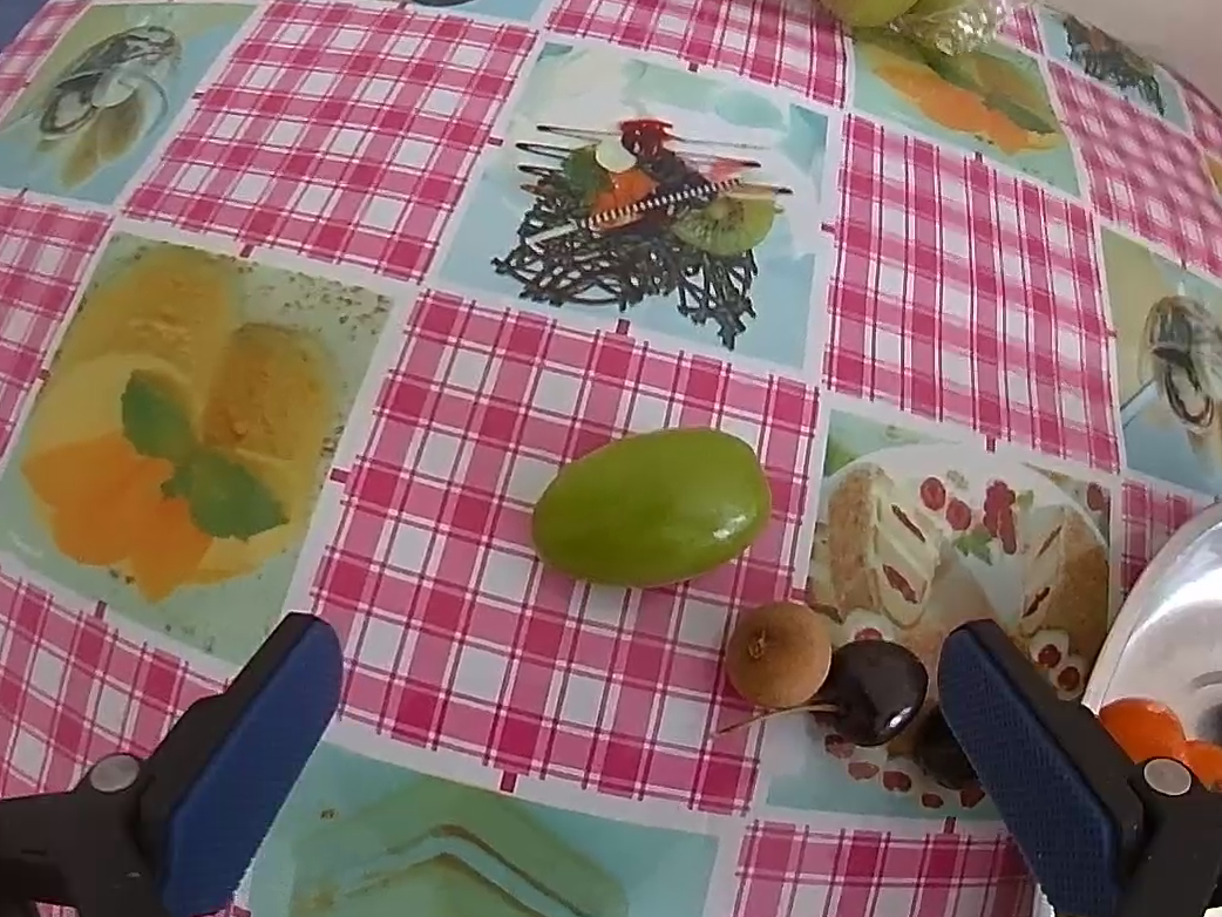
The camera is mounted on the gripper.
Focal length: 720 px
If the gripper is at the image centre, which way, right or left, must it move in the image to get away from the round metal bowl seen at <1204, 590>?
left
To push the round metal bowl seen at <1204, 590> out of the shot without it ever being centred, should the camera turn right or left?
left
